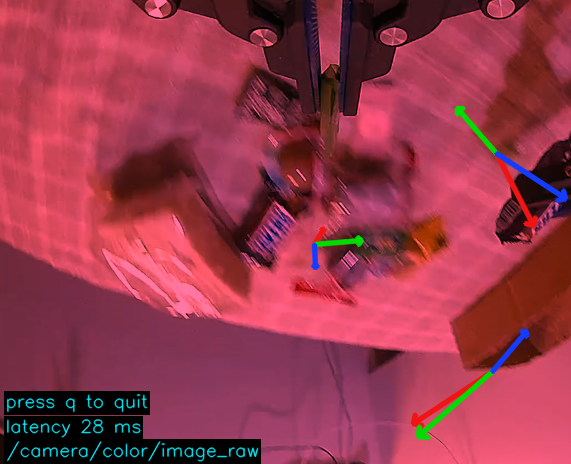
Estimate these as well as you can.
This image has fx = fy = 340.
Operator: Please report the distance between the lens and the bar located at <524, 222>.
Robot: The depth is 6.0 in.
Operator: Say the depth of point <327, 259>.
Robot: It's about 10.1 in away.
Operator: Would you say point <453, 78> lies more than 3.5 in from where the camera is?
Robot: yes
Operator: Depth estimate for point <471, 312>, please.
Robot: About 13.4 in.
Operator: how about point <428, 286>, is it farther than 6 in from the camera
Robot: yes
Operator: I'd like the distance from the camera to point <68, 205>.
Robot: Close to 9.2 in.
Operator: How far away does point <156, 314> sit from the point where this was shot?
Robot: Close to 28.6 in.
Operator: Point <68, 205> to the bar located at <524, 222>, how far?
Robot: About 12.3 in.
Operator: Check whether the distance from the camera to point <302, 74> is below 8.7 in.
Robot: yes
